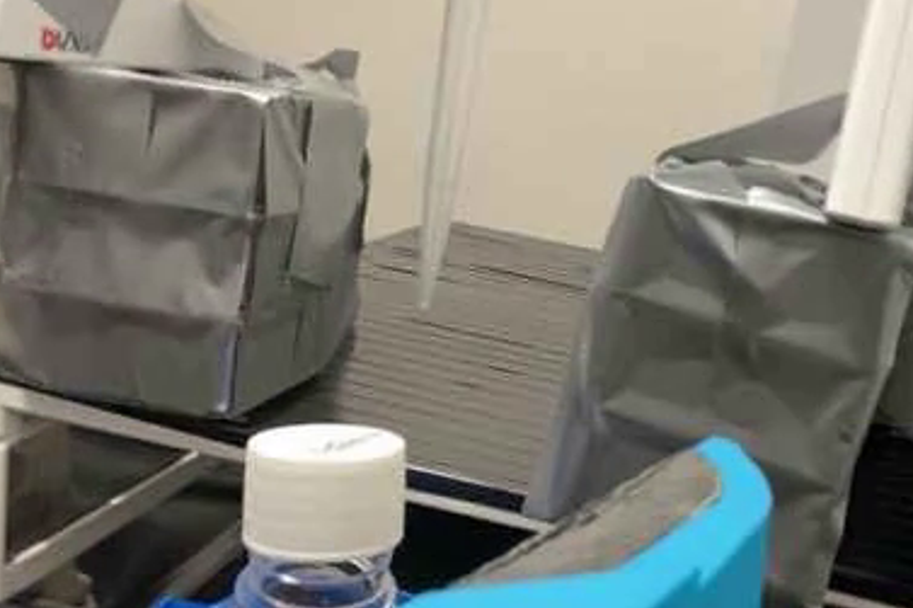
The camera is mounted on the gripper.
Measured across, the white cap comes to 4 centimetres.
